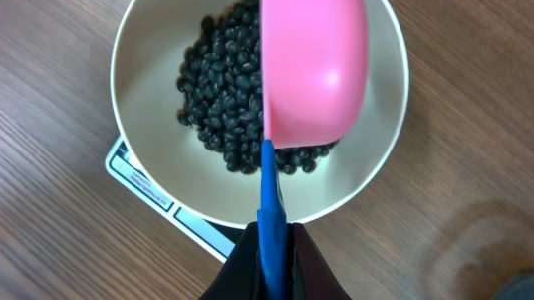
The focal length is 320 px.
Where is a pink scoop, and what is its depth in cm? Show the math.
Position in the image: (313, 6)
Opposite edges: (262, 51), (368, 51)
Span in the image = 368 − 262 = 106 px
True span ≈ 3.9 cm
Distance = focal length × true span / span in the image = 320 × 3.9 / 106 = 11.8 cm
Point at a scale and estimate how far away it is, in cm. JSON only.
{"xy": [217, 236], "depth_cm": 27.8}
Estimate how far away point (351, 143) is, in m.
0.219
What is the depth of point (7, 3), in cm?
29.5
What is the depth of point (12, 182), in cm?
31.0
